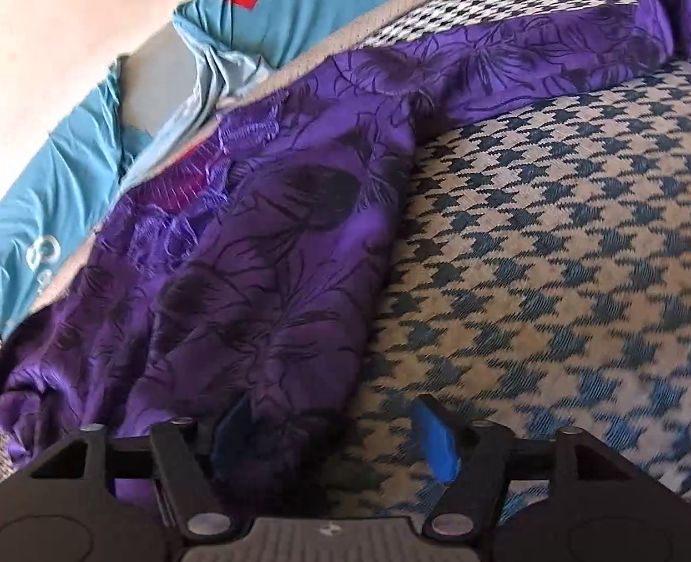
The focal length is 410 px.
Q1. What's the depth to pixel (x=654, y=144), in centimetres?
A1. The camera is 16.7 centimetres from pixel (x=654, y=144).

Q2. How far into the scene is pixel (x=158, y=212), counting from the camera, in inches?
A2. Pixel (x=158, y=212) sits about 14.9 inches away.

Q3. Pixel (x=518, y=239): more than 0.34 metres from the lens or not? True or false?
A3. False

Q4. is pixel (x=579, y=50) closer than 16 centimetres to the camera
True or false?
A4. False

